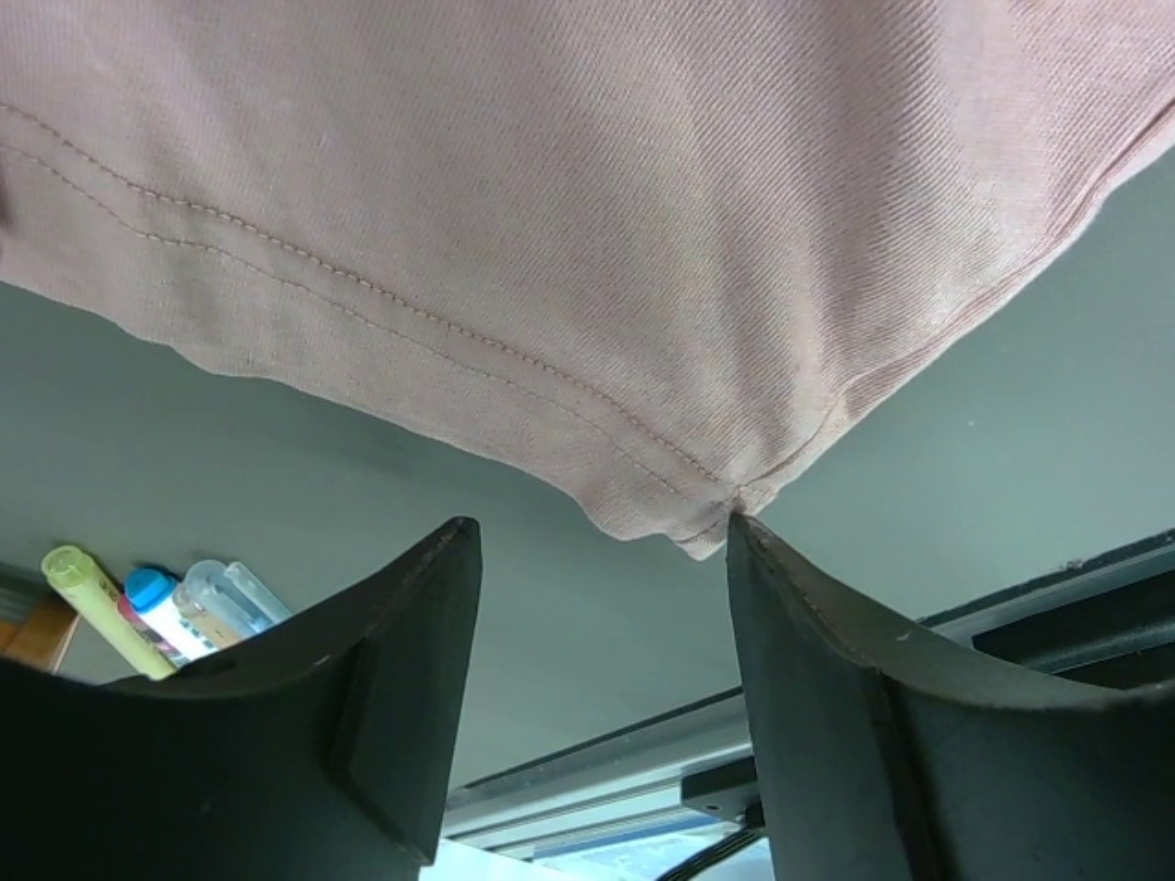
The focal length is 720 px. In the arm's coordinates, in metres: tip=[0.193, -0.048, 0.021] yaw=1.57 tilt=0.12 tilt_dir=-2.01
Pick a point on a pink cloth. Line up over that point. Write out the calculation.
Pink cloth: pixel (626, 248)
Spot straight below the gripper: (602, 526)
Offset right in the picture ≈ 0.004 m
Offset up in the picture ≈ 0.061 m
Picture right, in the arm's axes = (cos(yaw), sin(yaw)) = (cos(1.57), sin(1.57)) = (0.001, 1.000)
Picture up, in the arm's axes = (-sin(yaw), cos(yaw)) = (-1.000, 0.001)
Move = offset right × picture right + offset up × picture up = 0.004 × (0.001, 1.000) + 0.061 × (-1.000, 0.001) = (-0.061, 0.004) m
Goal = tip + move = (0.193, -0.048) + (-0.061, 0.004) = (0.132, -0.044) m
Distance to move = √((-0.061)² + 0.004²) = 0.061 m
Lined up before the move (within 0.02 m)? 0.061 ≥ 0.02, so no
